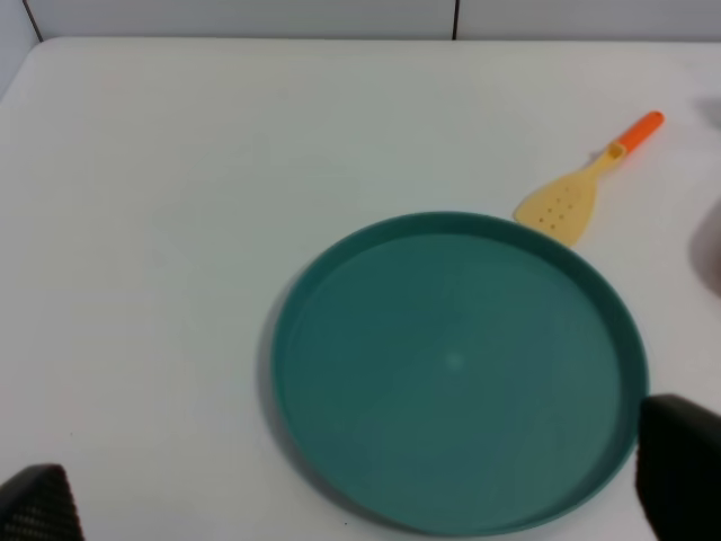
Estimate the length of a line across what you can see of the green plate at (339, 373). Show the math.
Physical size ≈ 22.5 cm
Opposite edges: (272, 374), (647, 374)
Apparent size = 647 − 272 = 375 px
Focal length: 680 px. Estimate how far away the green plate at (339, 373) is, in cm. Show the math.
Distance = focal length × physical size / apparent size = 680 × 22.5 / 375 = 40.8 cm
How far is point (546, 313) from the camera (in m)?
0.450
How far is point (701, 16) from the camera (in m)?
0.658
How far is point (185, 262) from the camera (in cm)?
48.6
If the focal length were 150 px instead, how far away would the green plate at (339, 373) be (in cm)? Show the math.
Distance = focal length × physical size / apparent size = 150 × 22.5 / 375 = 9.0 cm
